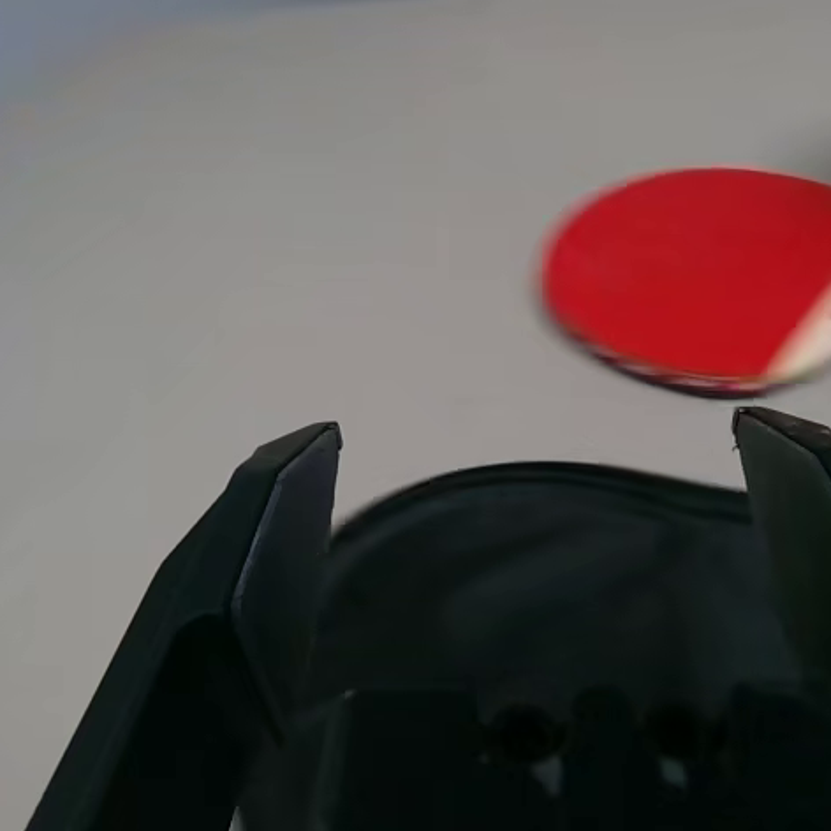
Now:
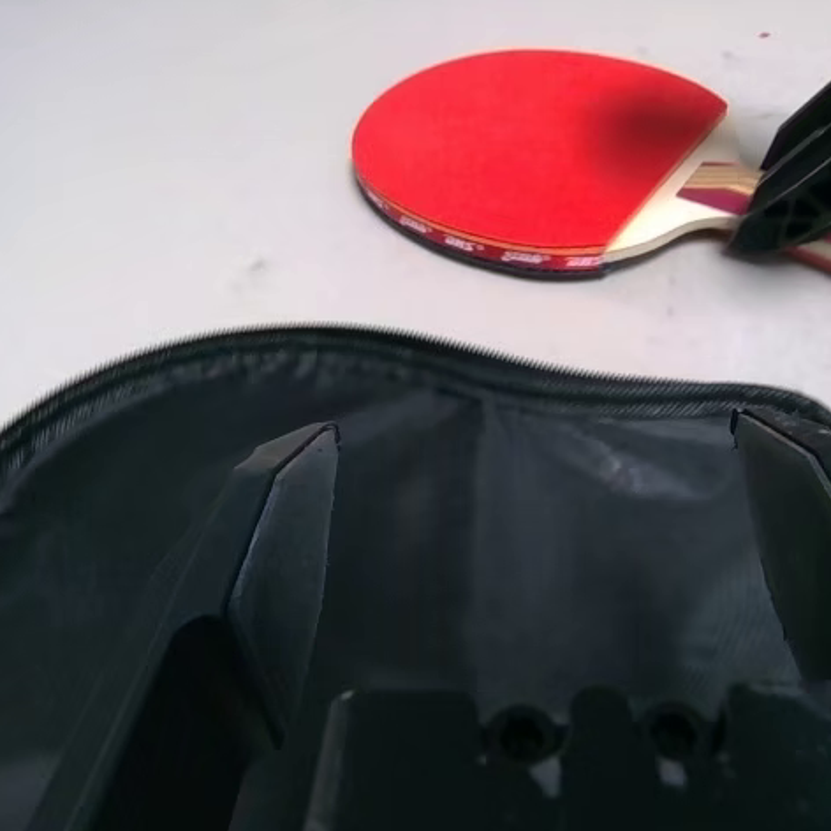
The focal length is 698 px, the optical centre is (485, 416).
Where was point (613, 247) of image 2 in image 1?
[773, 371]
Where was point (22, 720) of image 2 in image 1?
hidden
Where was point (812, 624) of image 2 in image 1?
on the gripper
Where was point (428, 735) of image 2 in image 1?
on the gripper
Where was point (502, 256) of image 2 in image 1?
[679, 380]
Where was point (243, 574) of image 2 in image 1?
on the gripper
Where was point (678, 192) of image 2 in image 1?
out of view
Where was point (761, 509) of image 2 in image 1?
on the gripper
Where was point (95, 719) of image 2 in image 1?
on the gripper
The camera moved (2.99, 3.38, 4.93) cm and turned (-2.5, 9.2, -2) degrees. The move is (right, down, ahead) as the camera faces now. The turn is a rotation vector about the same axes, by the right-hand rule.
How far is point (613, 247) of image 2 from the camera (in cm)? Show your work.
Same point in image 1: (773, 371)
Lens distortion: small
With the camera's turn undone = (773, 371) rotated by (2.5, -9.2, 2) degrees = (652, 351)
Shift in y = 351 − 247 = 104 px
Pixels from centre = 351 − 416 = -65 px
Depth = (focal length × move down − pixels from centre × move ahead) / shift = (698 × 3.38 − (-65) × 4.93) / 104 = (2359.24 − (-320.45)) / 104 = 2679.69 / 104 = 25.8 cm
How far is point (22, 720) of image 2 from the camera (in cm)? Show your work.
Same point in image 1: hidden, so can't triangulate
Depth by eye ≈ 16.8 cm
